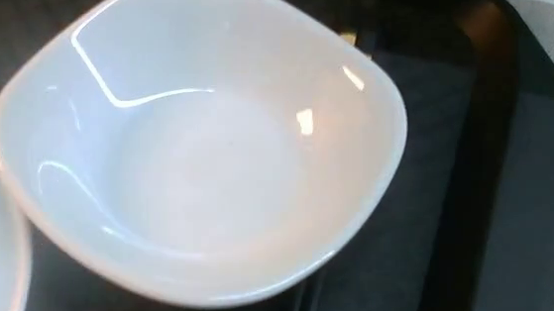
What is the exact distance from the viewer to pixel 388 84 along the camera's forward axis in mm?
324

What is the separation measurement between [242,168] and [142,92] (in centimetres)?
5.0

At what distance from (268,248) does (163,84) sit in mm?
88

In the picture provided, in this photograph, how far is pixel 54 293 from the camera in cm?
30.8

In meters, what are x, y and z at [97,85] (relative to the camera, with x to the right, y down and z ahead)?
(-0.068, -0.026, 0.342)

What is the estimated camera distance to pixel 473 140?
35.6 cm

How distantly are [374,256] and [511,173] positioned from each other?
0.184ft

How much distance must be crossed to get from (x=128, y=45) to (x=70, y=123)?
3.9 cm

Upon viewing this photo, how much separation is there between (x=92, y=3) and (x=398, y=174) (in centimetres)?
15.1

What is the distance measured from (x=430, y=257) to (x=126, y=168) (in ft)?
0.38

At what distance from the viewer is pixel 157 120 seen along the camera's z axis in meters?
0.35

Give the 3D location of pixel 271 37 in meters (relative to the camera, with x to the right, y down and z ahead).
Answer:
(-0.002, -0.044, 0.346)

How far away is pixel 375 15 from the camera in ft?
1.31

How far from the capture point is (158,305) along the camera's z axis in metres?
0.31

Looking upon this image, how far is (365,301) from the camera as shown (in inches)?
12.43

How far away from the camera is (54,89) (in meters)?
0.33

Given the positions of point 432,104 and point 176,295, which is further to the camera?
point 432,104

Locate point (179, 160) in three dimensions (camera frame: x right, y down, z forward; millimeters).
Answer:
(-37, 2, 339)

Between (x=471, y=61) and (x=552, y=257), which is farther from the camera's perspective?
(x=471, y=61)

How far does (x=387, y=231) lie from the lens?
0.34 m
